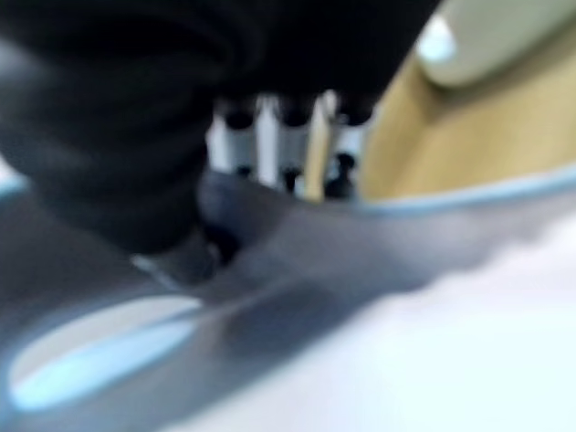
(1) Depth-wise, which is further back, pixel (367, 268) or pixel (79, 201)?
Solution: pixel (367, 268)
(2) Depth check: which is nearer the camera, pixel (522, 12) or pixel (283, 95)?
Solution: pixel (283, 95)
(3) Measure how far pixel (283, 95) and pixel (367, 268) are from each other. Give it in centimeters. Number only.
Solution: 6.6
